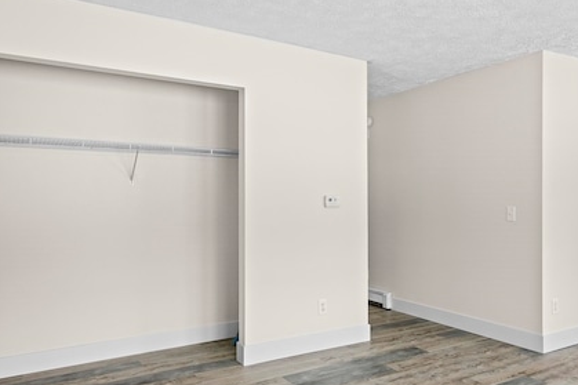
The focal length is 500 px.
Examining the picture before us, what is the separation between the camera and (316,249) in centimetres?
407

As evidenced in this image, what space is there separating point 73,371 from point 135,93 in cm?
213

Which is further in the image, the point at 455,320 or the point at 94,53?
the point at 455,320

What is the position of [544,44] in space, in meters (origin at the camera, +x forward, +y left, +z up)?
(3.78, -1.96, 1.13)

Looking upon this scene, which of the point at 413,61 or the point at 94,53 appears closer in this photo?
the point at 94,53

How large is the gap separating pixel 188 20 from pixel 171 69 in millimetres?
347

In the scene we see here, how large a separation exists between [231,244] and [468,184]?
7.41ft

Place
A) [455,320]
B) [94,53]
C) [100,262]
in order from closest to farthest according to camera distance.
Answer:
[94,53] → [100,262] → [455,320]

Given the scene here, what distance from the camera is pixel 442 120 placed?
4915 mm

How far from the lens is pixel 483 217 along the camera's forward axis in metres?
4.46

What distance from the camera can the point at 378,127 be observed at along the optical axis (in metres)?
5.75

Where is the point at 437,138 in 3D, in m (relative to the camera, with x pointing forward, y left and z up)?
(4.96, -1.49, 0.53)

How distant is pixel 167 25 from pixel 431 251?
3.21 meters

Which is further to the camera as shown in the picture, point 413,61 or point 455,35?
point 413,61

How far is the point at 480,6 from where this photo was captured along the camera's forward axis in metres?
3.09

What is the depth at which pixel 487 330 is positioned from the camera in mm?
4322

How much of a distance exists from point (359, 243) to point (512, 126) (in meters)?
1.64

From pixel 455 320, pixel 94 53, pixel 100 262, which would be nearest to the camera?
pixel 94 53

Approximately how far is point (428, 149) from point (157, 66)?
2.82m

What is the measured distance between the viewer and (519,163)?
413 centimetres

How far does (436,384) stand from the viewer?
3.26 metres

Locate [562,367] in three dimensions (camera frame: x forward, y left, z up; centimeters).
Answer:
(350, -200, -128)

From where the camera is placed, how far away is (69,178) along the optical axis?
386cm
